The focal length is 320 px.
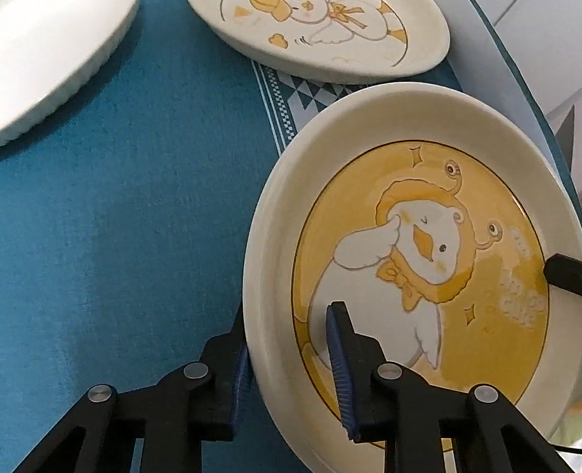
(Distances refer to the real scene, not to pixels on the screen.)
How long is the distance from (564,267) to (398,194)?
0.110 meters

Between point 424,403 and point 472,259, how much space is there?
9.6cm

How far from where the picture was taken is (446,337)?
0.126 metres

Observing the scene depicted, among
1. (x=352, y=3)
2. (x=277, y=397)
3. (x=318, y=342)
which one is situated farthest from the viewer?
(x=352, y=3)

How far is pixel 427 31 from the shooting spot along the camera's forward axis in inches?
6.52

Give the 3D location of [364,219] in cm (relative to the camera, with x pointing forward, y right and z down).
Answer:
(13.1, 3.0, -0.7)

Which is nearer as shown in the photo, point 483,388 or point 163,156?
point 483,388

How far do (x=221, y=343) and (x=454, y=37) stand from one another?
0.230 meters

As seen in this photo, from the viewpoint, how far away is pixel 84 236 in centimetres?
10.5

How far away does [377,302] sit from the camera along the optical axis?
0.409ft

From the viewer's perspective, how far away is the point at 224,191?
0.123 metres

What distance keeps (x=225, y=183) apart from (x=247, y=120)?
1.26 inches

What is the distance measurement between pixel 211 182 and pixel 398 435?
10.6 centimetres

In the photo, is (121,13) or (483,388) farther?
(121,13)

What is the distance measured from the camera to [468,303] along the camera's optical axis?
131mm

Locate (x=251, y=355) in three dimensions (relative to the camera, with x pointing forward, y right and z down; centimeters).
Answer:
(9.0, -1.2, 3.5)

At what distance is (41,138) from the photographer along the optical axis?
0.111 metres

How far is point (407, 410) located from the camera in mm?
61

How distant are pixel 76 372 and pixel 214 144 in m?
0.106

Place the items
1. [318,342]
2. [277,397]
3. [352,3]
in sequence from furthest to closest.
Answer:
1. [352,3]
2. [318,342]
3. [277,397]

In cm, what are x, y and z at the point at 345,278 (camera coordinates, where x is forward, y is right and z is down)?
(12.4, 2.1, 1.6)

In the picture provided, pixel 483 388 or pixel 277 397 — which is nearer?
pixel 483 388

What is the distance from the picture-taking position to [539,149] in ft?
0.481
